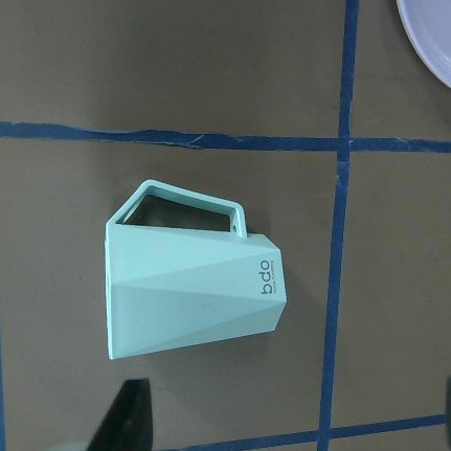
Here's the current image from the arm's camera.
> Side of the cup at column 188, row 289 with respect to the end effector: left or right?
left
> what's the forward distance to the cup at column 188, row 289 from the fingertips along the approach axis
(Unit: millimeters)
about 116 millimeters
